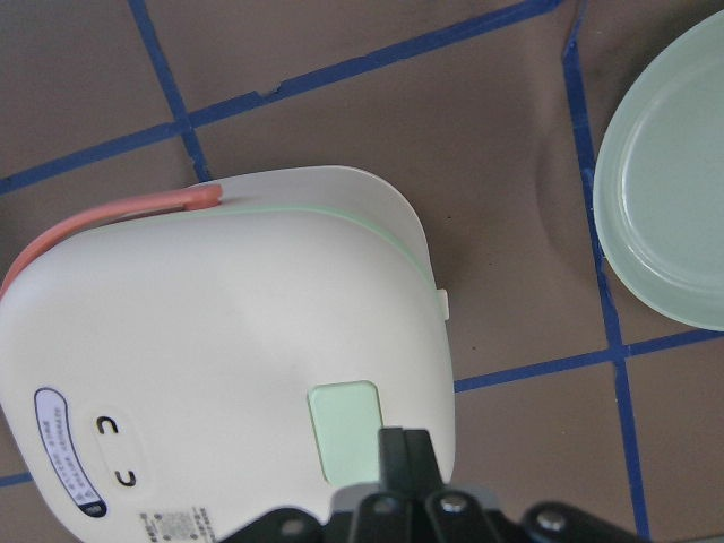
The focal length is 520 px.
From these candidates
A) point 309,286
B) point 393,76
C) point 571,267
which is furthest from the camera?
point 571,267

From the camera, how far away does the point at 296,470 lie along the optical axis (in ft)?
0.656

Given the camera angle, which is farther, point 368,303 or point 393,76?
point 393,76

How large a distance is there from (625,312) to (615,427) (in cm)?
9.5

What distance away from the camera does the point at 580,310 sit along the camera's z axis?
0.365 meters

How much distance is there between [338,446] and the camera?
19.5 cm

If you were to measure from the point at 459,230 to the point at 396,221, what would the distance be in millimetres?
124

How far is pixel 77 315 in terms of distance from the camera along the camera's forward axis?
18.5 centimetres

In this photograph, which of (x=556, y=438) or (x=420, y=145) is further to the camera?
(x=556, y=438)

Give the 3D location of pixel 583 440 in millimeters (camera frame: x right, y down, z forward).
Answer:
(165, 133, 401)

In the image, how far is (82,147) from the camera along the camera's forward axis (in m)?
0.354

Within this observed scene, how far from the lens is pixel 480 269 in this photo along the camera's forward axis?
36.1 centimetres

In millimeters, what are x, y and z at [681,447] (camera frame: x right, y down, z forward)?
(238, 137, 397)

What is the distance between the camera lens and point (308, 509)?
20.7cm

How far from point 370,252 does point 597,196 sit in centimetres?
19.2

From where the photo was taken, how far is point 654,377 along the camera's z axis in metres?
0.378

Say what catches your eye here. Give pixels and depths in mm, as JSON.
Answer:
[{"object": "button", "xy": [345, 430], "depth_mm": 192}]

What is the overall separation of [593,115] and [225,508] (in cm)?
29.5
